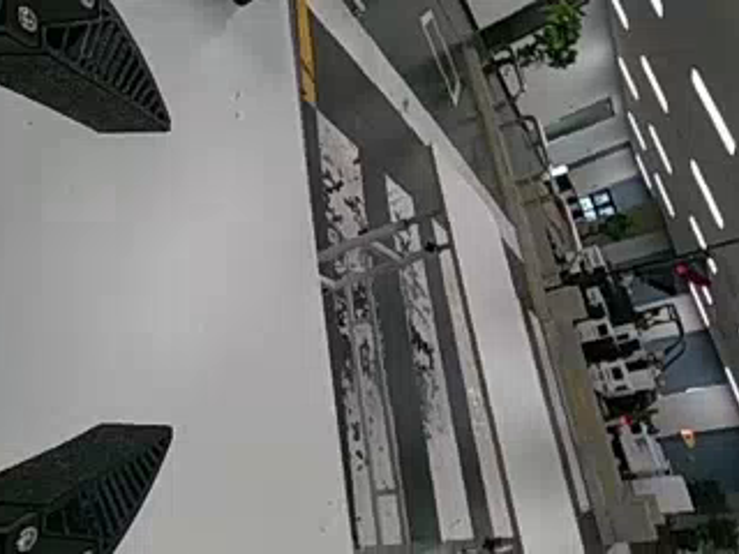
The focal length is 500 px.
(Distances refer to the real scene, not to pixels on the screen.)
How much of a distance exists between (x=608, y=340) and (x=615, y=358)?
33.1cm

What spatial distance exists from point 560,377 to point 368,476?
5.151m

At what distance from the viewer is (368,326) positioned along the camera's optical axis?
7.676ft

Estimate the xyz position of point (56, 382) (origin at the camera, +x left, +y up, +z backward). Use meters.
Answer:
(0.209, -0.070, -0.326)

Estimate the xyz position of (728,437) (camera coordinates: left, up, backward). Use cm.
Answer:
(-774.4, -347.4, -1100.3)

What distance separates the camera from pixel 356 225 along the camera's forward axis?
2622 mm

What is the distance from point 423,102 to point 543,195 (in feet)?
10.857

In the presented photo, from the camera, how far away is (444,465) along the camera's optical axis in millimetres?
2637

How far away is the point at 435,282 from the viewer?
11.206ft

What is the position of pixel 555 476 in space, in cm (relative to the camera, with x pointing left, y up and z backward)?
(-52.5, -56.8, -143.5)

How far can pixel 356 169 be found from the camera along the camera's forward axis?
2.852 metres

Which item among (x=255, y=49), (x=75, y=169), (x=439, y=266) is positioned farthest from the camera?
(x=439, y=266)

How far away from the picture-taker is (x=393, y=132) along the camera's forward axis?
12.112ft

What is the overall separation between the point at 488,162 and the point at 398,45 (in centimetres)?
302.7

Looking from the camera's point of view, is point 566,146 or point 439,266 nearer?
point 439,266

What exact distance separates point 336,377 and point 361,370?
0.623 feet

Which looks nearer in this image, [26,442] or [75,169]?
[26,442]

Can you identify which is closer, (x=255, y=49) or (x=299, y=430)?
(x=299, y=430)

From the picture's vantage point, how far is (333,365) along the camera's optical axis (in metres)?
2.031

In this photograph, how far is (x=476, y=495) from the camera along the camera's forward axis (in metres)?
2.897

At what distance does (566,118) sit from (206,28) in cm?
1165.5

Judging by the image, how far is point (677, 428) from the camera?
11399 millimetres

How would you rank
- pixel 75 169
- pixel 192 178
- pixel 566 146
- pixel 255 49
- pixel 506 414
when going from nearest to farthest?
pixel 75 169 → pixel 192 178 → pixel 255 49 → pixel 506 414 → pixel 566 146
